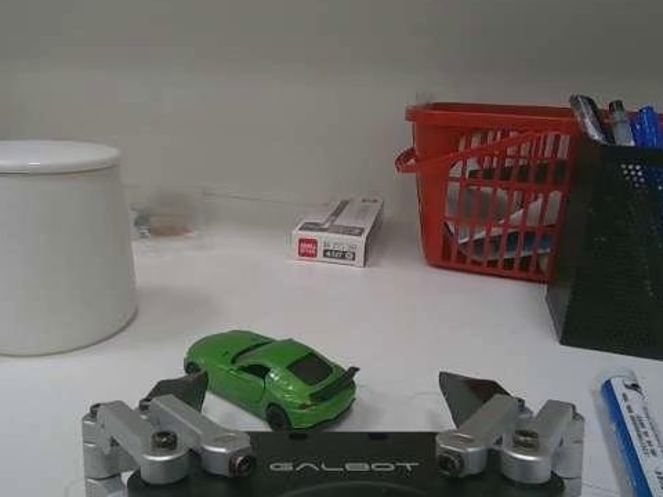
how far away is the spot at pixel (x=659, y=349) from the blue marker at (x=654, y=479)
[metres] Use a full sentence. distance from the blue marker at (x=654, y=479) to the spot at pixel (x=659, y=349) is roughly 0.132 meters
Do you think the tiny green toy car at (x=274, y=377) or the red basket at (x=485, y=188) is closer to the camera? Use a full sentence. Of the tiny green toy car at (x=274, y=377) and the red basket at (x=485, y=188), the one in front from the camera's view is the tiny green toy car.
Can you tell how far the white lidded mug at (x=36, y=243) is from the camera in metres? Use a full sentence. The white lidded mug at (x=36, y=243) has a depth from the camera of 0.242 meters.
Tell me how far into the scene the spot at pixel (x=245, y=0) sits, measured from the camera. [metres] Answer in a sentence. The distance between the camera and the spot at pixel (x=245, y=0) comes out to 0.558 meters.
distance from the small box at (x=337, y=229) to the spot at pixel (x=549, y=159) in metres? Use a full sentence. The small box at (x=337, y=229) and the spot at pixel (x=549, y=159) sit about 0.158 meters from each other.
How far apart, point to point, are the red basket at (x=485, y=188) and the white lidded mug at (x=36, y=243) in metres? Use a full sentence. The actual distance between the red basket at (x=485, y=188) and the white lidded mug at (x=36, y=243) is close to 0.282 meters.
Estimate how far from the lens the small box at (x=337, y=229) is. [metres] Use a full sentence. In this image, the depth of the small box at (x=337, y=229) is roughly 0.426 meters.
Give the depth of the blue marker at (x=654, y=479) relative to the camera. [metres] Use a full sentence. The z-distance from the camera to the blue marker at (x=654, y=479) is 0.180 meters.
